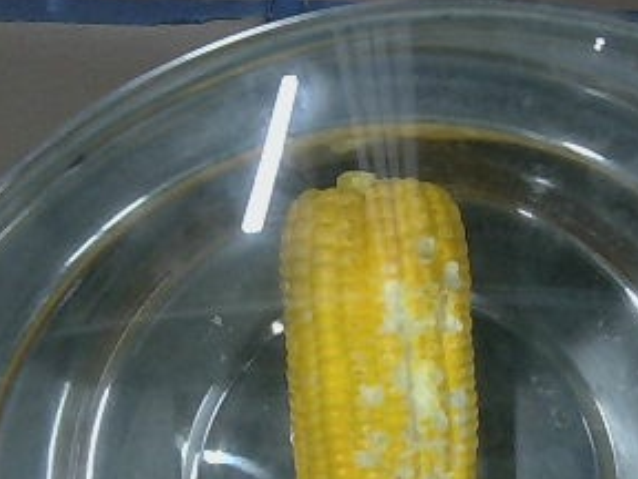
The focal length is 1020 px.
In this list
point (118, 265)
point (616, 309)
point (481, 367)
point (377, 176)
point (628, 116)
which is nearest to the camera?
point (628, 116)

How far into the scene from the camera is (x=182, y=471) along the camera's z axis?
0.982 ft

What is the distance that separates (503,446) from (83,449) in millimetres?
125

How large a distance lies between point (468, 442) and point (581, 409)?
0.166 ft

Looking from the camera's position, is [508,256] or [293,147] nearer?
[293,147]

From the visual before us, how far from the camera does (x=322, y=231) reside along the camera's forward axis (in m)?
0.265

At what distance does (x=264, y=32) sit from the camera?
21.1cm

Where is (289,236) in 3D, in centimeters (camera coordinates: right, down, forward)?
(-0.8, -0.1, 27.0)

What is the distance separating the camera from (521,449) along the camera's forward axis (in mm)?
306

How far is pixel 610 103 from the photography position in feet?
0.714

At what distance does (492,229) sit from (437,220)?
2.1cm

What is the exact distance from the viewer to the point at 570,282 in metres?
0.283

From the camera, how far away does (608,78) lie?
21.4 cm

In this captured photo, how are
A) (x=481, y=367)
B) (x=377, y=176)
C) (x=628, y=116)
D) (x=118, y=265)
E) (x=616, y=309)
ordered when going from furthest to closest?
(x=481, y=367)
(x=616, y=309)
(x=377, y=176)
(x=118, y=265)
(x=628, y=116)

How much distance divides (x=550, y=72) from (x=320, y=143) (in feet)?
0.177

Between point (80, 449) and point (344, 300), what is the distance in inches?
3.05

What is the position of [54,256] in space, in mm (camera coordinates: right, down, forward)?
(-56, 4, 222)

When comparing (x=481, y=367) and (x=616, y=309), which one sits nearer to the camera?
(x=616, y=309)

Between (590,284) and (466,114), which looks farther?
(590,284)

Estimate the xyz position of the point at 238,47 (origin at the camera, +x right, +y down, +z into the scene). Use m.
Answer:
(-0.016, -0.038, 0.212)

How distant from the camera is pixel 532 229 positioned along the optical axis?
0.272m

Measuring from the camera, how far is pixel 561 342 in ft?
0.979

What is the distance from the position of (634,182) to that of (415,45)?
2.37 inches
